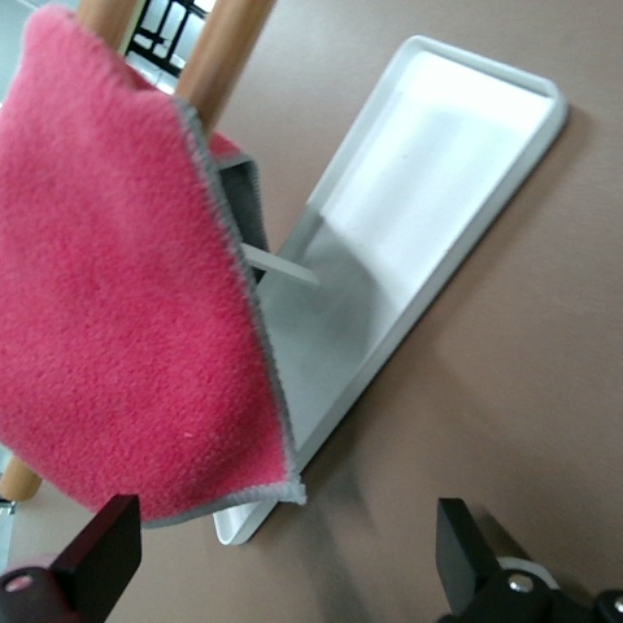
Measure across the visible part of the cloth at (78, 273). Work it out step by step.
Real size ≈ 15.0 cm
Opposite edges: (21, 55), (144, 522)
Size in the image = √((144 - 21)² + (522 - 55)²) = 483 px
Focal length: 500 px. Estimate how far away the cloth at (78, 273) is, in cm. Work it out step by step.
Distance = focal length · real size / size in the image = 500 · 15.0 / 483 = 15.5 cm
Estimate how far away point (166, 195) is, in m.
0.134
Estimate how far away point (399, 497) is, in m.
0.175
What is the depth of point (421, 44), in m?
0.230
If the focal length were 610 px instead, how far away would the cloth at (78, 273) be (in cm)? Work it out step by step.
Distance = focal length · real size / size in the image = 610 · 15.0 / 483 = 18.9 cm
